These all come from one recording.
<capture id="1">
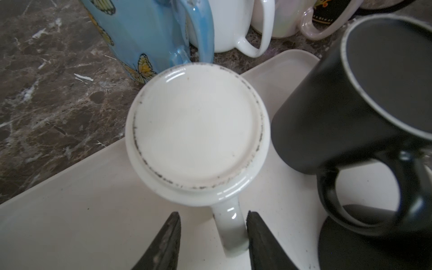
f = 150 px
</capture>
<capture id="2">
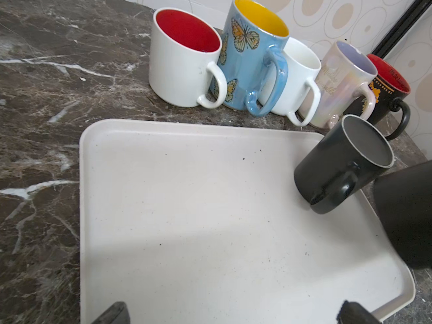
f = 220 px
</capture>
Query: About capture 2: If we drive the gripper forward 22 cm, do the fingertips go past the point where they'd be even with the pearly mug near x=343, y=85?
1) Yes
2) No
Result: 2) No
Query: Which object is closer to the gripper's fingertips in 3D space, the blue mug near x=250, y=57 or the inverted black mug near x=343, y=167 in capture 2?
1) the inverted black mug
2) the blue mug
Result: 1) the inverted black mug
